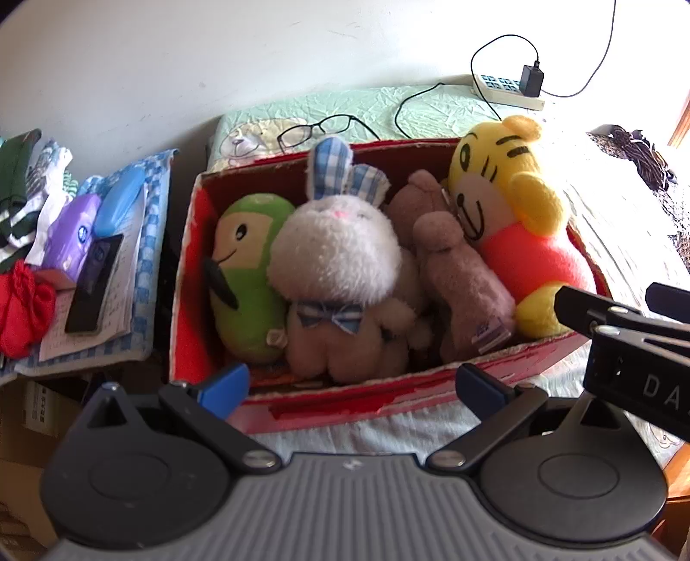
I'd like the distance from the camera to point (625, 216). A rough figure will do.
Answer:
15in from the camera.
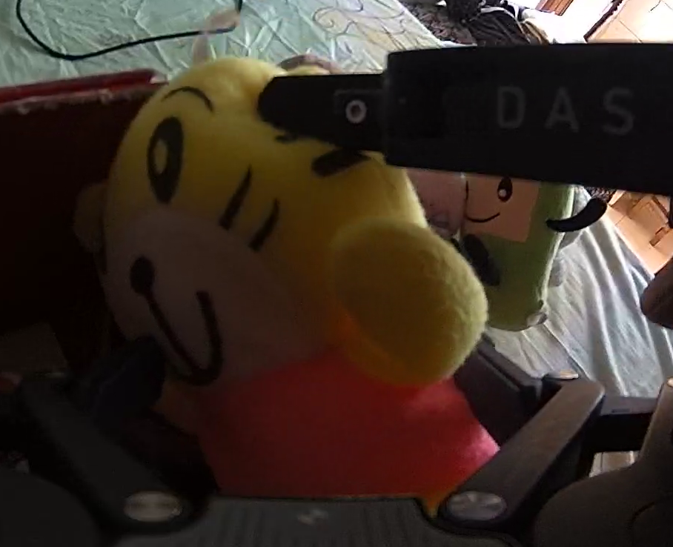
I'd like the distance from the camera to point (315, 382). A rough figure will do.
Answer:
5in from the camera.
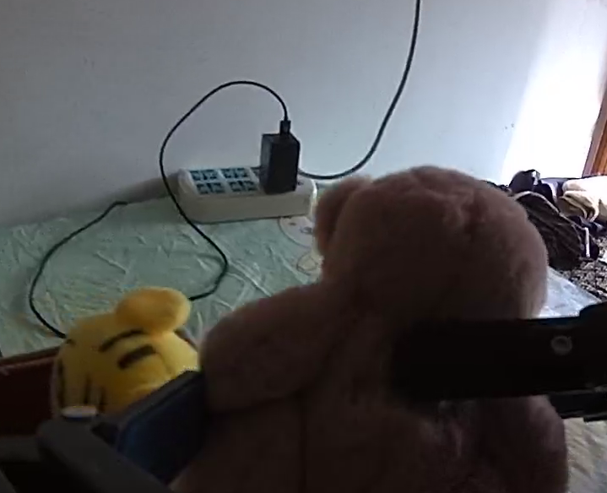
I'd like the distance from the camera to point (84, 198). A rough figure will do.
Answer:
28in from the camera.
